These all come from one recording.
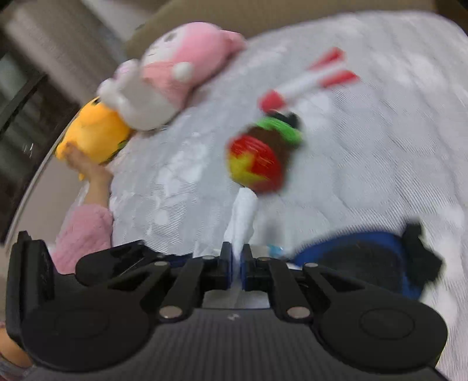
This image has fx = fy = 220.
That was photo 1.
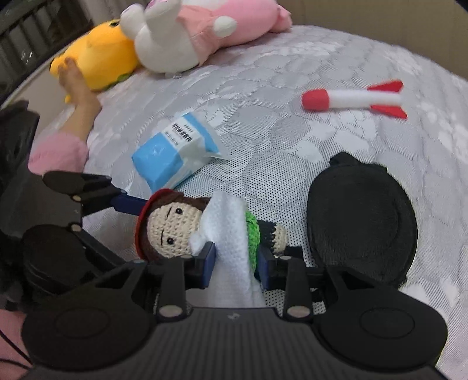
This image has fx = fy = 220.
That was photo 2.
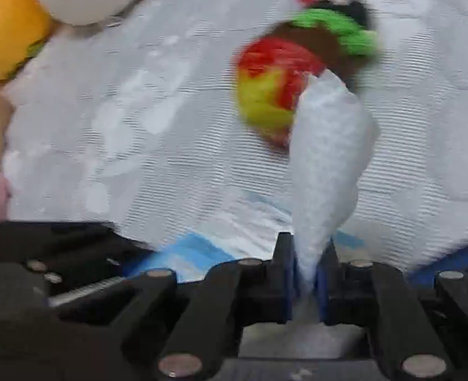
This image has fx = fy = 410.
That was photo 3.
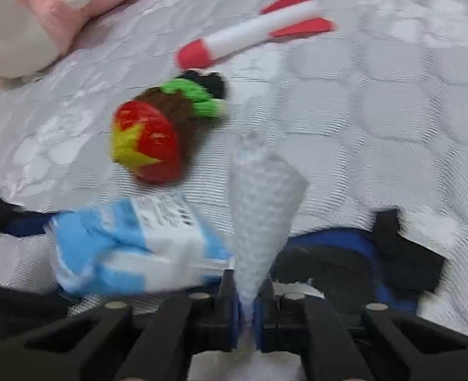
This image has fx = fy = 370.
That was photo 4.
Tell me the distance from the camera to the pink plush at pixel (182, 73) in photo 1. 45.0 centimetres.
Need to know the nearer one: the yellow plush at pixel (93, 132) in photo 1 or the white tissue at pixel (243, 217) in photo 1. The white tissue.
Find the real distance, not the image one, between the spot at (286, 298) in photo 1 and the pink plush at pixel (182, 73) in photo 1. 52.5 centimetres.
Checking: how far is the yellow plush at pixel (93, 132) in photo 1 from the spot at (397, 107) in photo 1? 78.3 centimetres.
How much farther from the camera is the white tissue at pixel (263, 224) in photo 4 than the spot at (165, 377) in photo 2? 7.4 centimetres.
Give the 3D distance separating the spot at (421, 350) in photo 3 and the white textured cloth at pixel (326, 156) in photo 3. 5.8 centimetres.
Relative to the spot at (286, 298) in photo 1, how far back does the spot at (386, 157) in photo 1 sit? 13.9 centimetres.
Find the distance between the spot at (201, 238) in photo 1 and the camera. 28.4 centimetres.
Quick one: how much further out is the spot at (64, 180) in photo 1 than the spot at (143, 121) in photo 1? 78.9 centimetres.
